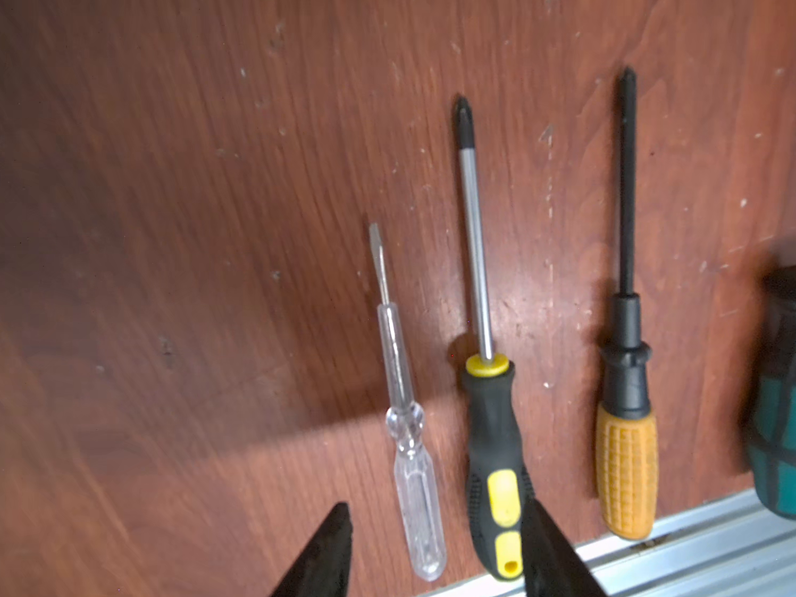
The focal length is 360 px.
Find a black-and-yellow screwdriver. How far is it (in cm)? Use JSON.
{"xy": [498, 485], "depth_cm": 12.3}
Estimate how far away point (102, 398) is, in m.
0.108
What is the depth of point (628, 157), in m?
0.113
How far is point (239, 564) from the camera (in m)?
0.137
